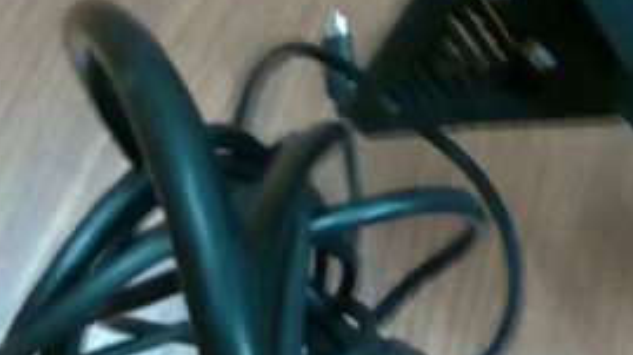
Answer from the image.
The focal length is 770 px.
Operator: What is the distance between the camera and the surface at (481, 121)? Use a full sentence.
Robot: From the viewpoint of this photo, the surface at (481, 121) is 8.6 in away.
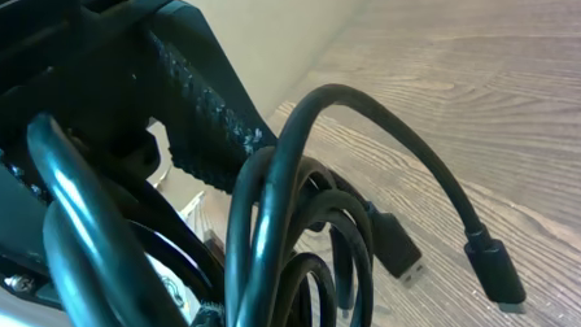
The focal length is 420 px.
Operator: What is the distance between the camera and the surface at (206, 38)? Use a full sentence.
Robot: From the viewpoint of this photo, the surface at (206, 38) is 4.9 in away.
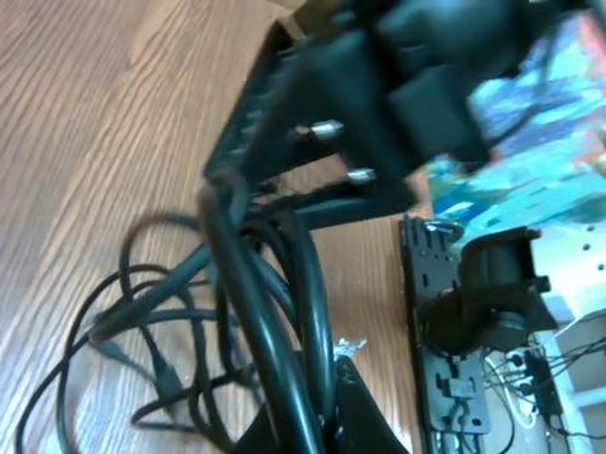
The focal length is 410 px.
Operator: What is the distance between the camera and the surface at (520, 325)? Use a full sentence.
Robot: From the viewpoint of this photo, the surface at (520, 325) is 12.0 in away.
